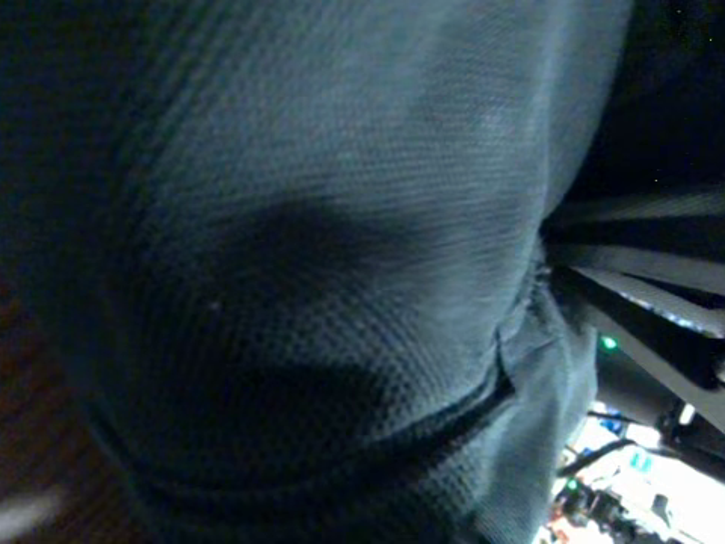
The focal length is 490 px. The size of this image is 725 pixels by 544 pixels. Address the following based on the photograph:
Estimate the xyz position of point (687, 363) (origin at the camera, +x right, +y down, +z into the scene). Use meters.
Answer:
(0.084, 0.024, 0.133)

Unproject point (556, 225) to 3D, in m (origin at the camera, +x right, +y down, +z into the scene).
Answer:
(0.050, -0.012, 0.132)

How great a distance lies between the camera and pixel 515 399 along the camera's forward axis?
9.4cm

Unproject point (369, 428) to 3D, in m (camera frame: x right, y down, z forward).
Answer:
(0.001, 0.021, 0.067)

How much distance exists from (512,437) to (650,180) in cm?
8.0

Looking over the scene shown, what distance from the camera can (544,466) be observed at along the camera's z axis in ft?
0.329

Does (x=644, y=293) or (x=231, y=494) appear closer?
(x=231, y=494)

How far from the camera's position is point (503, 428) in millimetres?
87

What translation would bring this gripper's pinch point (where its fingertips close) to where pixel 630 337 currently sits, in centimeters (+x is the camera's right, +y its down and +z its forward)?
(8.0, -1.6, 4.2)

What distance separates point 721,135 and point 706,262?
0.047 metres

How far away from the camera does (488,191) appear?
82mm

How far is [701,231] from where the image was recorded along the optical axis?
0.359 ft

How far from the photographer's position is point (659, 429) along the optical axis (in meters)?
0.370

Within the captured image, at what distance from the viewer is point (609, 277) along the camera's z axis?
5.39 inches

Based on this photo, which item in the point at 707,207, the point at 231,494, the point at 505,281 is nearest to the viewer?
the point at 231,494

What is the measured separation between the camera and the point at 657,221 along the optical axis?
0.117m

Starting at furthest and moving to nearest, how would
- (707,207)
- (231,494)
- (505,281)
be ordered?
(707,207) → (505,281) → (231,494)

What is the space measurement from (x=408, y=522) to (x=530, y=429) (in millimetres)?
46

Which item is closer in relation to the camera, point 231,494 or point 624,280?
point 231,494

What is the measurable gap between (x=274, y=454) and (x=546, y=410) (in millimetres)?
64

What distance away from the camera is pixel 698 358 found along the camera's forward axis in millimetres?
134

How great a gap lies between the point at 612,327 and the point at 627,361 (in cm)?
27.6

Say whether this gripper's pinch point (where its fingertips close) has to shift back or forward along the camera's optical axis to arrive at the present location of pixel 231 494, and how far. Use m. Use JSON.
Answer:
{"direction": "back", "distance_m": 0.031}

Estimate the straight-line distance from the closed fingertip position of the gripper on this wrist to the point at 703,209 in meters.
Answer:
0.101

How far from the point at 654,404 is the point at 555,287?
0.968ft

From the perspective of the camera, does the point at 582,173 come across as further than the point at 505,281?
Yes
